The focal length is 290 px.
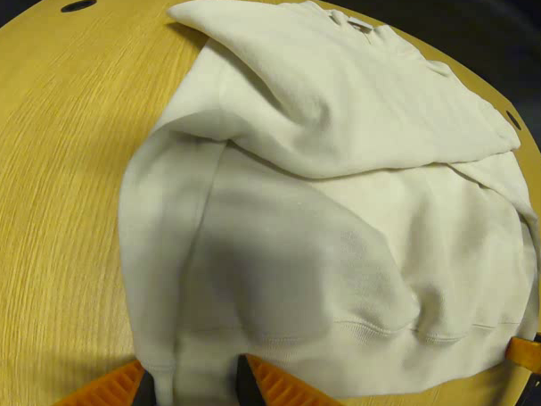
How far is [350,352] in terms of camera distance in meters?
0.149

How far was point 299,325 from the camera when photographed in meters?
0.142

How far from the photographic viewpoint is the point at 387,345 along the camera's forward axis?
155mm

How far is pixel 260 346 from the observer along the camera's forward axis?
0.135 meters

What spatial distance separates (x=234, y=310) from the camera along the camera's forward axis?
0.139m

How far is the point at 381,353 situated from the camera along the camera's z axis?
0.153m
